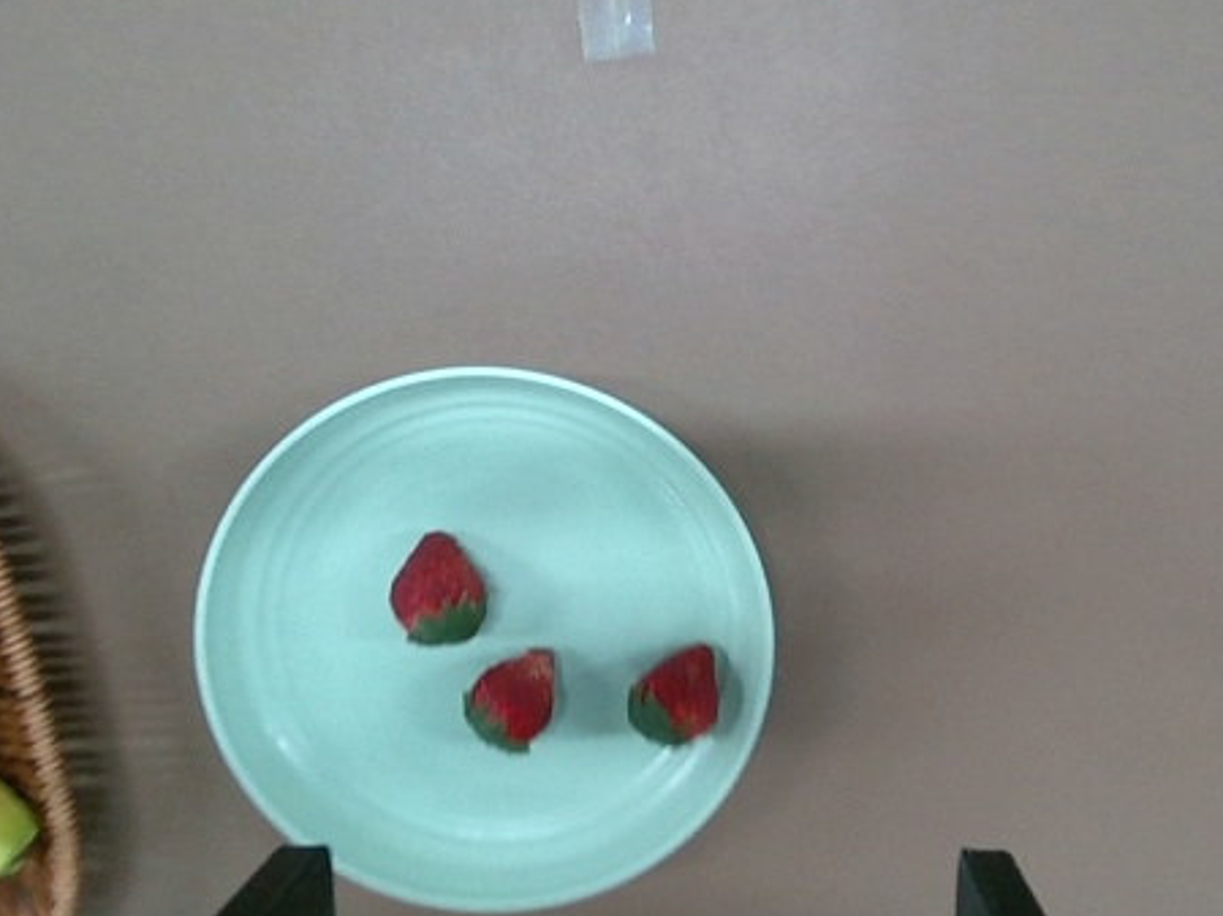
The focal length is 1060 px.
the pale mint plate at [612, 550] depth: 0.38 meters.
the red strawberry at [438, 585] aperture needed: 0.03 meters.
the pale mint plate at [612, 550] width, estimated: 0.20 meters.
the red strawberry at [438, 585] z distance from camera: 0.35 meters.
